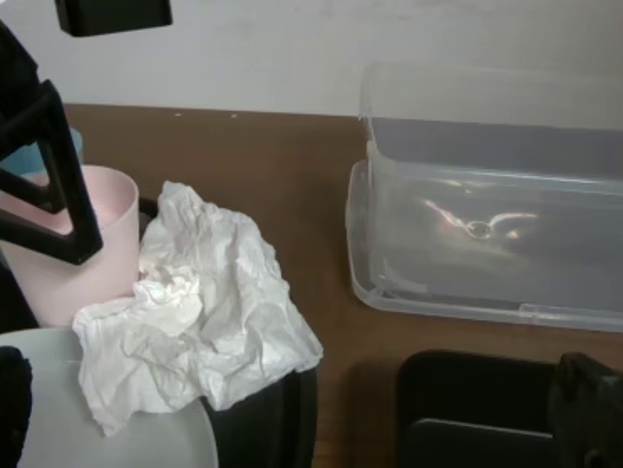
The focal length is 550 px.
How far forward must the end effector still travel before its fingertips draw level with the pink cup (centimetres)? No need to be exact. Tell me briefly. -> Around 16 cm to go.
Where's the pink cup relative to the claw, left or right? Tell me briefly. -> Left for the pink cup.
